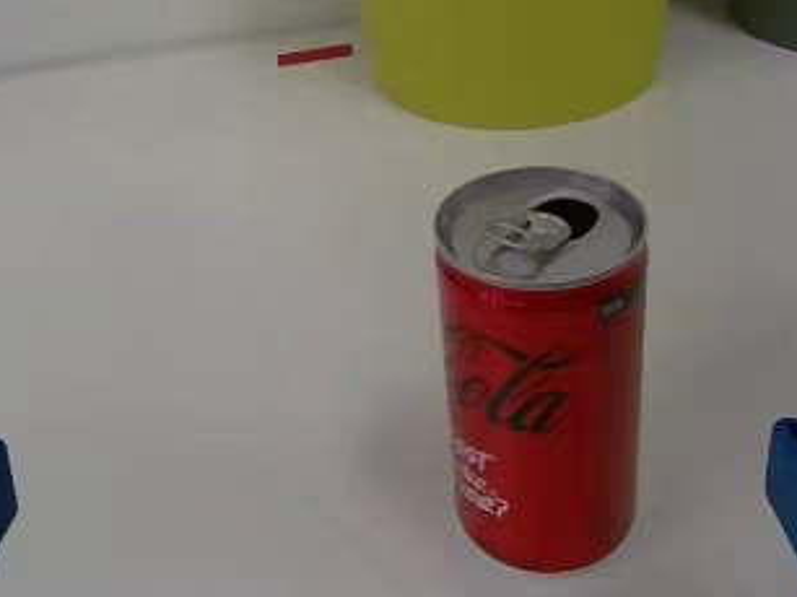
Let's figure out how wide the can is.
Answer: 4.8 cm.
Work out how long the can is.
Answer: 11.1 cm.
